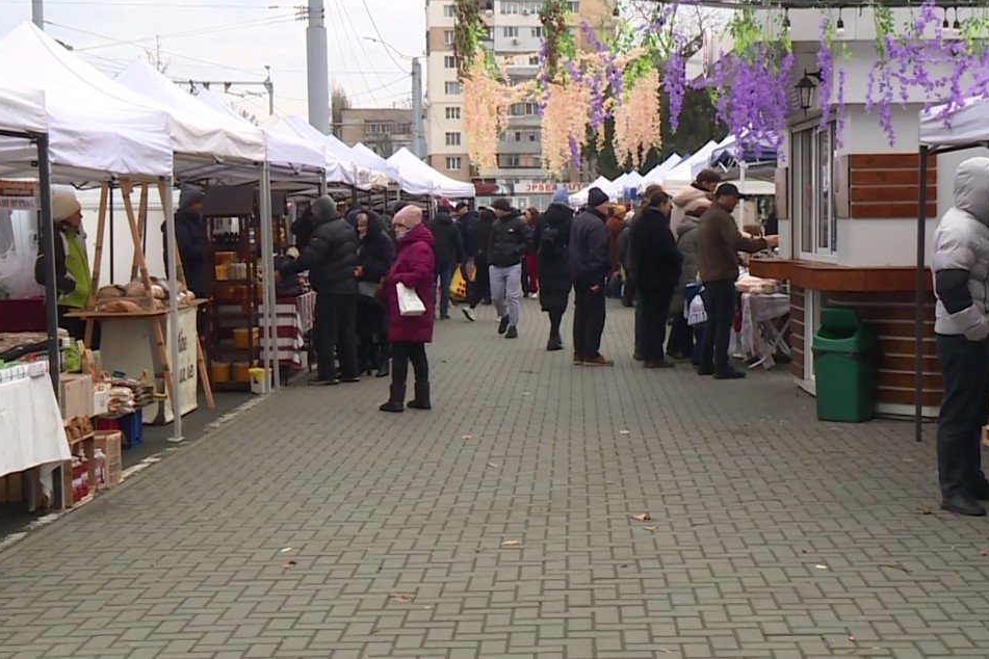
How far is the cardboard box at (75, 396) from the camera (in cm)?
775.4
